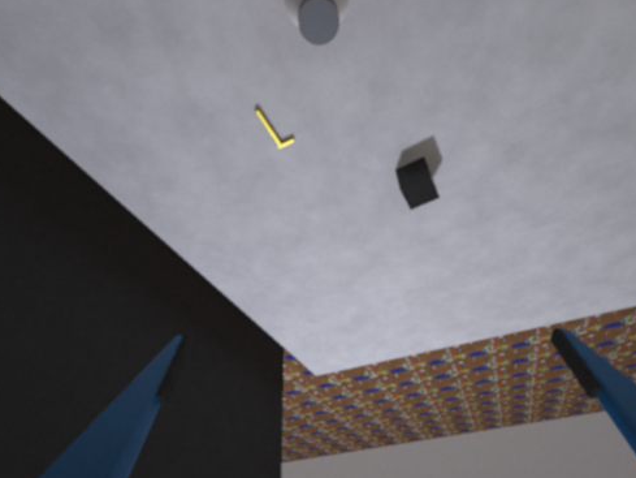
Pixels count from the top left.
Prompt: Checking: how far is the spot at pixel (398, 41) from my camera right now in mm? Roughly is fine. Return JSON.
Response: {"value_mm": 434}

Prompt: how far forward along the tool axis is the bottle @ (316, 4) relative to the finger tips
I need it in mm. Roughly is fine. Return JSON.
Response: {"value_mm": 248}

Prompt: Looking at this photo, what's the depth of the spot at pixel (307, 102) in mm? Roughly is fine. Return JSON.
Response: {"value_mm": 484}

